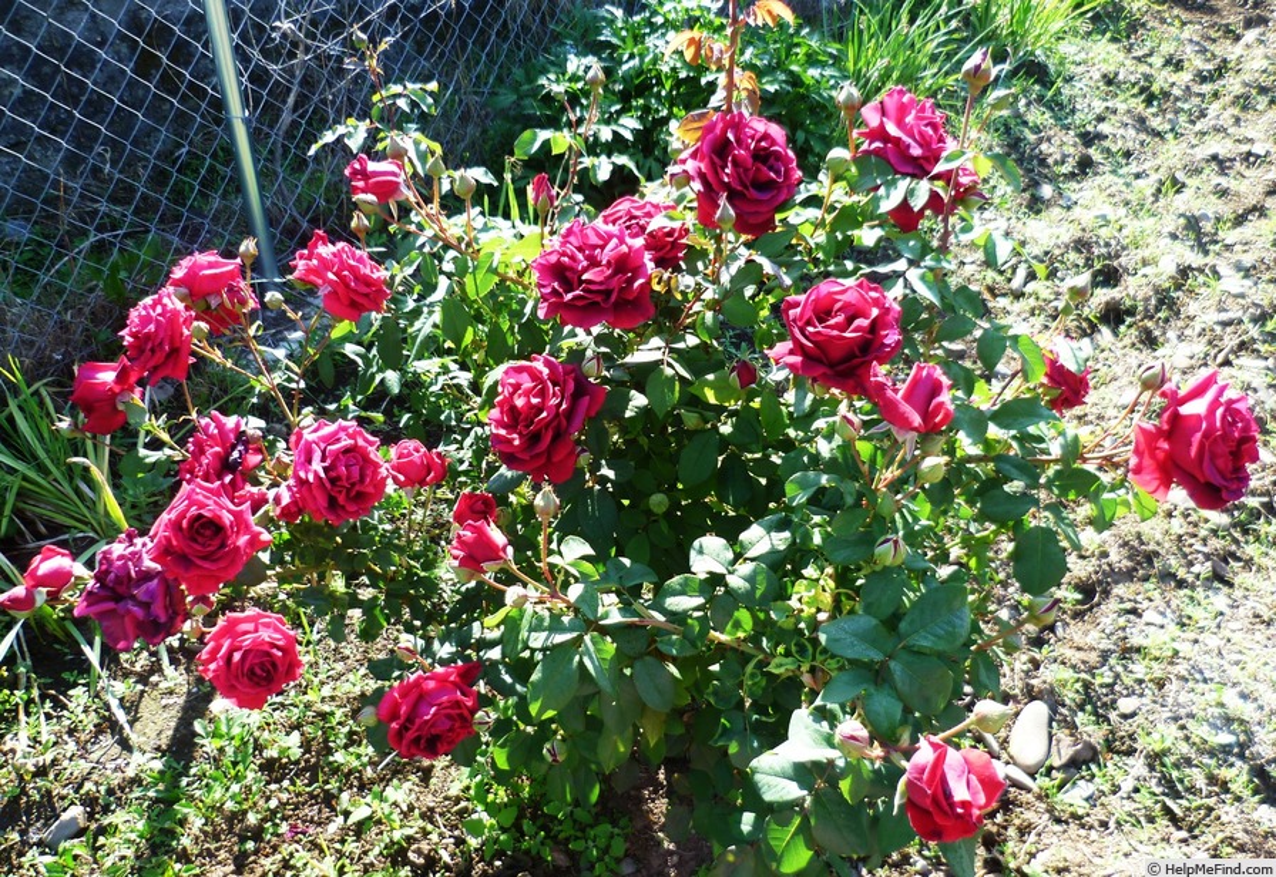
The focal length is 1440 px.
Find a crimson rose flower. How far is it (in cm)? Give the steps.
Position in the image: (1198, 444)
Edge pixels: (1148, 491), (1245, 397)
Size in the image = √((1245 - 1148)² + (491 - 397)²) = 135 px
Actual size ≈ 9.8 cm
Depth = focal length · actual size / size in the image = 1440 · 9.8 / 135 = 104.5 cm
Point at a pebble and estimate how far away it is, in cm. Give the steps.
Position in the image: (1030, 738)
Edge pixels: (1026, 772), (1037, 701)
Size in the image = √((1037 - 1026)² + (772 - 701)²) = 72 px
Actual size ≈ 7.5 cm
Depth = focal length · actual size / size in the image = 1440 · 7.5 / 72 = 150.0 cm
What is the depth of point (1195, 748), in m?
1.54
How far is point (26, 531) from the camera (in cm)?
180.3
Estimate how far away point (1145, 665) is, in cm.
162.9
